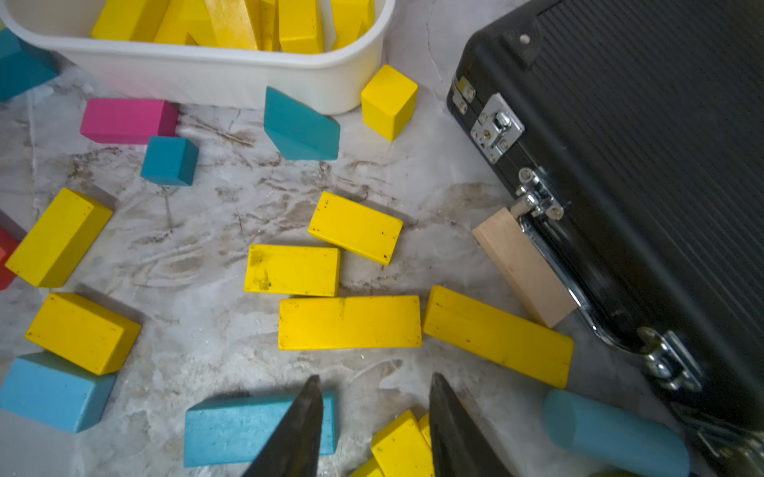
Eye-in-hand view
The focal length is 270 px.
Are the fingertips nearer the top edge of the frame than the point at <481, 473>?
yes

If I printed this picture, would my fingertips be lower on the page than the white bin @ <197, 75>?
yes

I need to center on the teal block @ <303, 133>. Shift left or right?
left

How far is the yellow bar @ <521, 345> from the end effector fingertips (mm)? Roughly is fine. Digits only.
116

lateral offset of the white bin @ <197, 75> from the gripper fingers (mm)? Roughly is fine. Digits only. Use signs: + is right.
-117

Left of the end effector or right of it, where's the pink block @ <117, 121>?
left

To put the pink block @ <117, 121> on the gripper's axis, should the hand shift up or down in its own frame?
up

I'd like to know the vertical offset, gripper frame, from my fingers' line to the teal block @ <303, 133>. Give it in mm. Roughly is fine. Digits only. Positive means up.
+65

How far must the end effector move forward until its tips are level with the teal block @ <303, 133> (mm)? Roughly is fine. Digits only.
136

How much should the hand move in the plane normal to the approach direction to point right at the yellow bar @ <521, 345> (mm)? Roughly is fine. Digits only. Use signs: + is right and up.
[+90, -43]

